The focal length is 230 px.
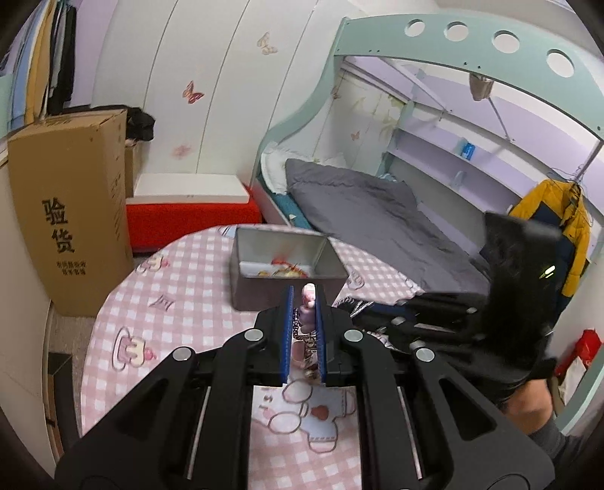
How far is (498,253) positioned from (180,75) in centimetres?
139.1

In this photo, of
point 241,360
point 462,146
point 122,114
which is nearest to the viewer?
point 241,360

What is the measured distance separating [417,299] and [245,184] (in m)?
1.47

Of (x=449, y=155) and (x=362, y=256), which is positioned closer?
(x=362, y=256)

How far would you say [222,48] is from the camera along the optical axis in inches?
35.88

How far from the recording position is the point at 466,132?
130.4cm

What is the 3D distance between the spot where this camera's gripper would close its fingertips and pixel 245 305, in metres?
0.16

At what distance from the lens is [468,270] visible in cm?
99.6

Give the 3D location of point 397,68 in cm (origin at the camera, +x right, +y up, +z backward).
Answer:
(53.0, 92.0, -99.8)

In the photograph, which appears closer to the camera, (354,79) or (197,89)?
(197,89)

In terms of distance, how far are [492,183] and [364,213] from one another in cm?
97.1

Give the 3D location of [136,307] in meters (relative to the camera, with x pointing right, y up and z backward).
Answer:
(-0.198, -0.089, -0.215)

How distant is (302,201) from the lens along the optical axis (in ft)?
3.83

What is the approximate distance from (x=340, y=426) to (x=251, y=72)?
57.51 inches

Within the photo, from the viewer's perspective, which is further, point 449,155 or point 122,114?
point 449,155

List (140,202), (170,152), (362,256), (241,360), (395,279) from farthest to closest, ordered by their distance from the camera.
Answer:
(170,152)
(140,202)
(362,256)
(395,279)
(241,360)

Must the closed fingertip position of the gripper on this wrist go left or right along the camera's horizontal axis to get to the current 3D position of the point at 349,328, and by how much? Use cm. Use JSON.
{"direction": "right", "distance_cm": 1.8}

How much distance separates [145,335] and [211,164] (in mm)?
1299

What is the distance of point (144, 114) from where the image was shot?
783mm

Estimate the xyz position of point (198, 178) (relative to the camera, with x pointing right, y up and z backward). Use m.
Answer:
(-0.613, 0.315, -1.245)

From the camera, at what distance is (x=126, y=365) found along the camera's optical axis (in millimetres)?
155

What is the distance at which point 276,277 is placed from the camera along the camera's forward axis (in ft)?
0.83

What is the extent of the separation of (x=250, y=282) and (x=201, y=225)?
1001 mm

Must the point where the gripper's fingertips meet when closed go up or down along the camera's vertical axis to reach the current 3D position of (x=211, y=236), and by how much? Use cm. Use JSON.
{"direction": "up", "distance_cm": 2.6}

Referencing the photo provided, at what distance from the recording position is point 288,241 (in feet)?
1.14

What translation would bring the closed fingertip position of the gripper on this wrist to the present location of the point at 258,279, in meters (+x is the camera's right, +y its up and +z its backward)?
(-0.049, -0.017, -0.117)

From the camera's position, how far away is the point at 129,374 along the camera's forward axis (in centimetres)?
14.9
